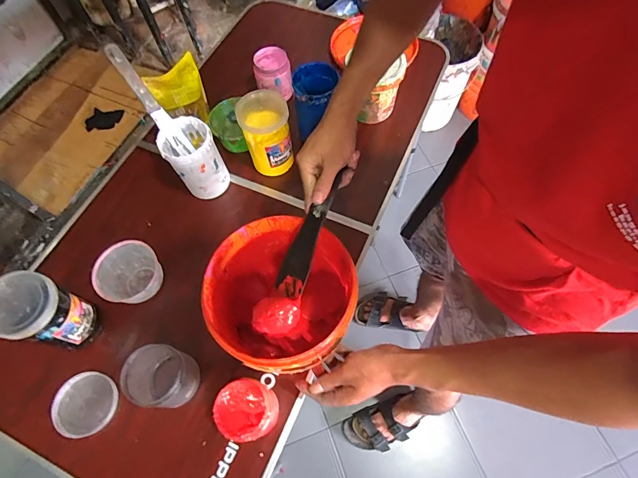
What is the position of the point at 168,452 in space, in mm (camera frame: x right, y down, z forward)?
(-243, 345, 593)

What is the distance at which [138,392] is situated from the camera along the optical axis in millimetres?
607

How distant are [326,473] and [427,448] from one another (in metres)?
0.349

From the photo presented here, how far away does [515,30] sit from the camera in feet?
0.962

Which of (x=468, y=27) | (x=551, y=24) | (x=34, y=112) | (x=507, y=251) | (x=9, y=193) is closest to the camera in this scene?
(x=551, y=24)

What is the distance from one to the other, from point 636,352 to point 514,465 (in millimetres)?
1099

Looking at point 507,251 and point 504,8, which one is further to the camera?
point 504,8

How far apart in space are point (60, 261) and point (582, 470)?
61.04 inches

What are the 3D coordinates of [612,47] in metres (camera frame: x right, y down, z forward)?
(0.186, -0.121, 0.232)

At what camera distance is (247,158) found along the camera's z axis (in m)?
0.833

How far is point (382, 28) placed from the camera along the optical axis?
0.449m

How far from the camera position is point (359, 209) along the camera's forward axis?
0.760m

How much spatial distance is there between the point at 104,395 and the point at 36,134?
154.3 centimetres

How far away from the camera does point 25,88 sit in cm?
175.2

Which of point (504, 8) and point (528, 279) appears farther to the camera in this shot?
point (504, 8)

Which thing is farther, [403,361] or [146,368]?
[146,368]

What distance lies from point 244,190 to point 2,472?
1.341 m

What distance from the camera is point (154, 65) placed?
6.136 feet

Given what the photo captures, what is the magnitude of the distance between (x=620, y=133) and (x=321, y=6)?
157.4cm

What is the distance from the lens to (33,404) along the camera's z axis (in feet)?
1.984

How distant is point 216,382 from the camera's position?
0.641m

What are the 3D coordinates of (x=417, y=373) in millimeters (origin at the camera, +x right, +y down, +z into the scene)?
(120, 163, 447)

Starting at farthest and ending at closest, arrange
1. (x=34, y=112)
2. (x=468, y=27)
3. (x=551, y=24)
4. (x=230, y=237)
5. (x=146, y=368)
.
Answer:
(x=34, y=112)
(x=468, y=27)
(x=146, y=368)
(x=230, y=237)
(x=551, y=24)
